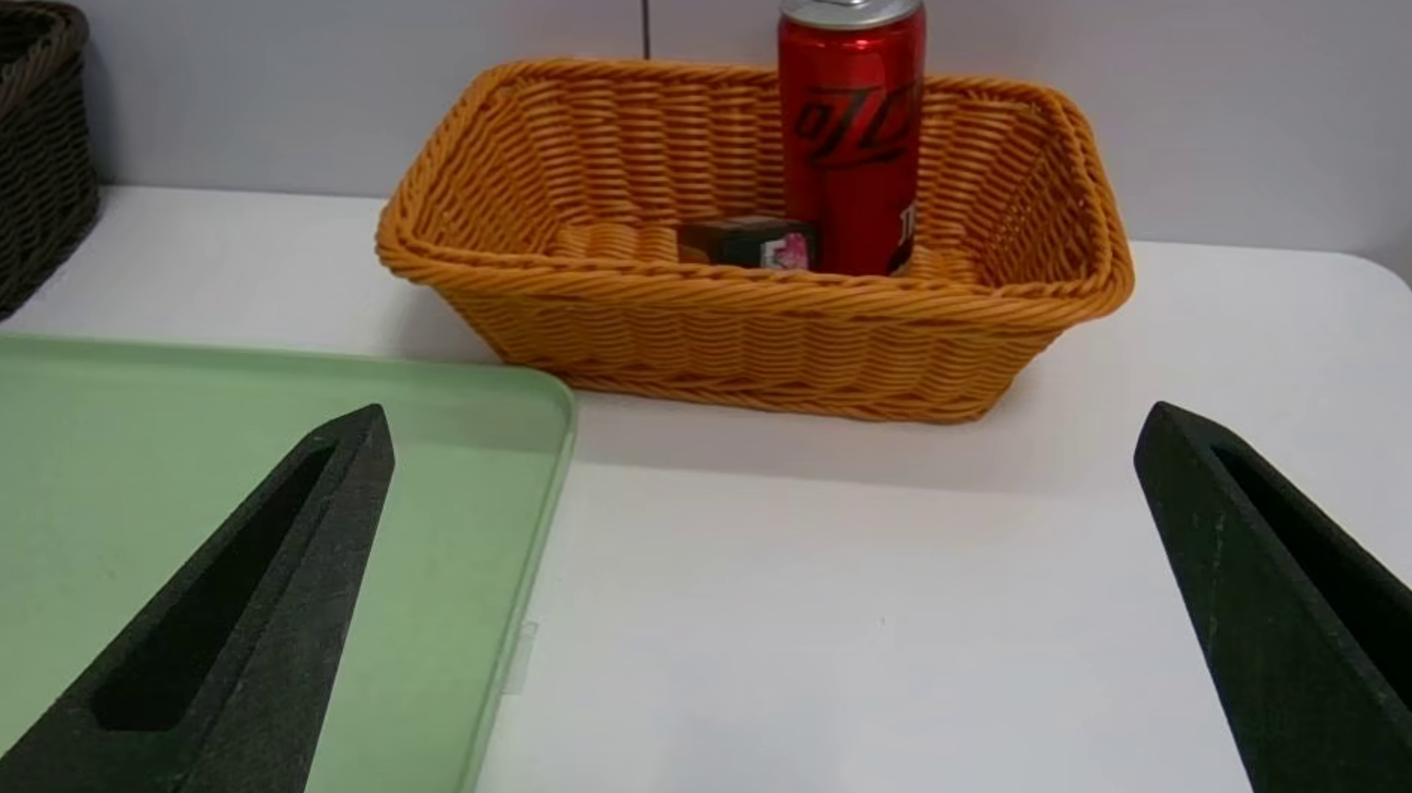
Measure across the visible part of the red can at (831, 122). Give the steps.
Real size: about 5.3 cm
Endpoints: (783, 122), (920, 122)
Size in the image = 920 - 783 = 137 px
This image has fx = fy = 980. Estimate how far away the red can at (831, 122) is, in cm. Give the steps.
Depth = focal length * real size / size in the image = 980 * 5.3 / 137 = 37.9 cm
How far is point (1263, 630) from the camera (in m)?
0.097
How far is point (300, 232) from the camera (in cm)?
55.5
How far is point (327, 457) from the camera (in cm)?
11.0
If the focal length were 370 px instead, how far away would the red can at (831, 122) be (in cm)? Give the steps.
Depth = focal length * real size / size in the image = 370 * 5.3 / 137 = 14.3 cm
